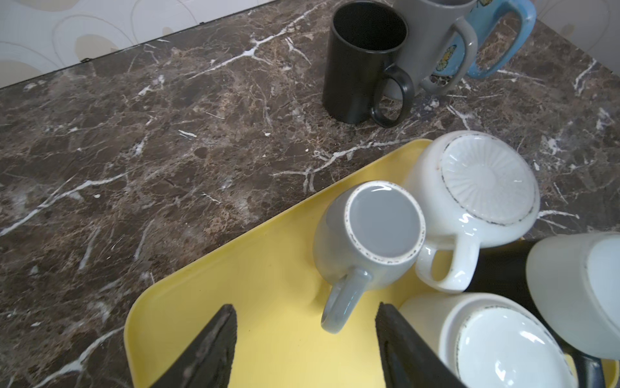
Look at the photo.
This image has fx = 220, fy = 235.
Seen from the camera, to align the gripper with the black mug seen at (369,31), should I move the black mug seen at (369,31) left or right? left
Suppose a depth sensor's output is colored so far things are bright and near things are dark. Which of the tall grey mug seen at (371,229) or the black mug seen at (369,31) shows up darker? the tall grey mug
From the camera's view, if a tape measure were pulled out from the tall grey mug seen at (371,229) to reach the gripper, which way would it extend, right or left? left
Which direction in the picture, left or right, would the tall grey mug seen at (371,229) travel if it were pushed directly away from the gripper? right
